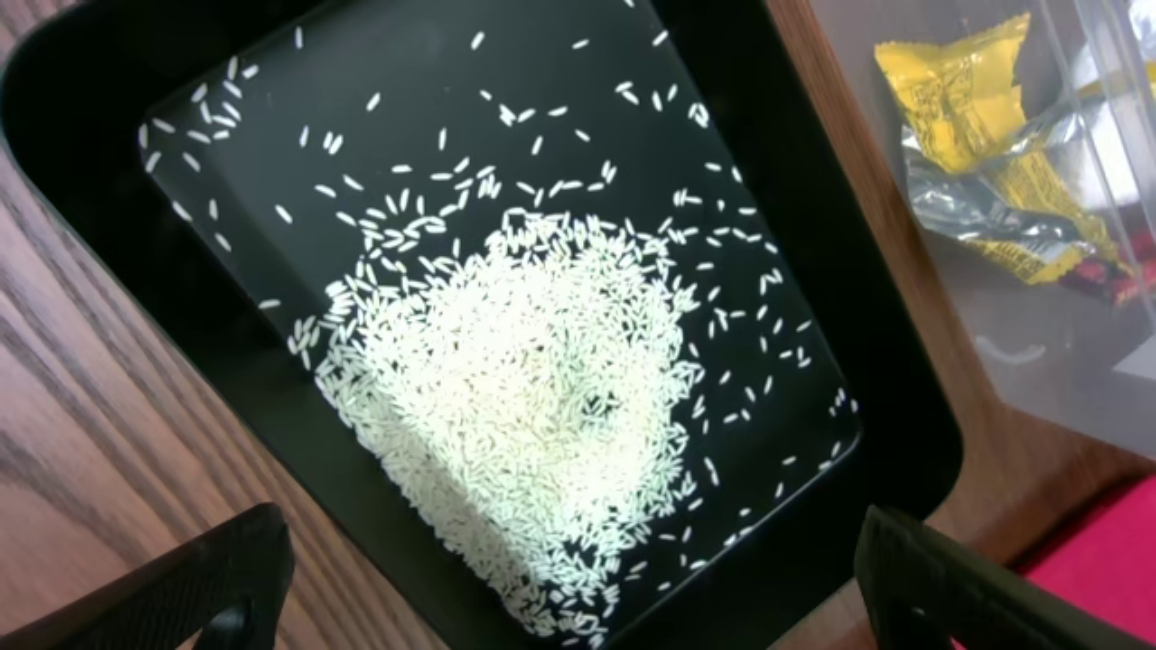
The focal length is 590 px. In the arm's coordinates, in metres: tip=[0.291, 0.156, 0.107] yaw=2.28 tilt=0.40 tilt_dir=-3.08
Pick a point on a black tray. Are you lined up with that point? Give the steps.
Black tray: at (121, 51)
Going straight down, the gripper lands at: (493, 379)
Offset right in the image ≈ -0.095 m
Offset up in the image ≈ 0.093 m
Image right, in the arm's axes = (cos(yaw), sin(yaw)) = (cos(2.28), sin(2.28)) = (-0.651, 0.759)
Image up, in the arm's axes = (-sin(yaw), cos(yaw)) = (-0.759, -0.651)
Move = offset right × image right + offset up × image up = -0.095 × (-0.651, 0.759) + 0.093 × (-0.759, -0.651) = (-0.009, -0.133) m
Target = tip + move = (0.291, 0.156) + (-0.009, -0.133) = (0.282, 0.023) m
Length of the move = √((-0.009)² + (-0.133)²) = 0.133 m
Lined up (within 0.02 m)? 0.133 ≥ 0.02, so no
